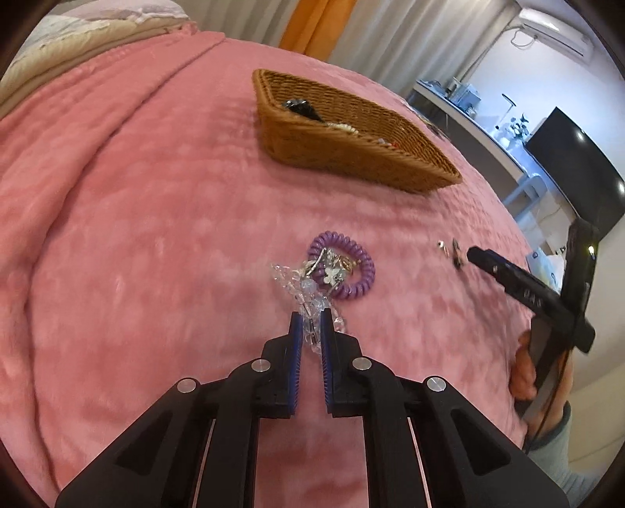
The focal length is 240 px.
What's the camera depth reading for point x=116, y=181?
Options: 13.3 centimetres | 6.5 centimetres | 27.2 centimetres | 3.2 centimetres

13.3 centimetres

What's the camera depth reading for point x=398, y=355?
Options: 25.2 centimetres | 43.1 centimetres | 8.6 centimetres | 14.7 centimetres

14.7 centimetres

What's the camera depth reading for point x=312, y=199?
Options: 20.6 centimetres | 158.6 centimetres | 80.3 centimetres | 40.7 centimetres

20.6 centimetres

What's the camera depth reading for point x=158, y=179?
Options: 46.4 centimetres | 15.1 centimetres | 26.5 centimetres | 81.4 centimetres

15.1 centimetres

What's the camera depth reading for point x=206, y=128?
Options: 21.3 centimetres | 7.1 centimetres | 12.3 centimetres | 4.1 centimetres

21.3 centimetres

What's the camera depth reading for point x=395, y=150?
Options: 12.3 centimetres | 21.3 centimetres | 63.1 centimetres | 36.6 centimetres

21.3 centimetres

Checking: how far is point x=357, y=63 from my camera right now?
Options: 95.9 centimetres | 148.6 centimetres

148.6 centimetres

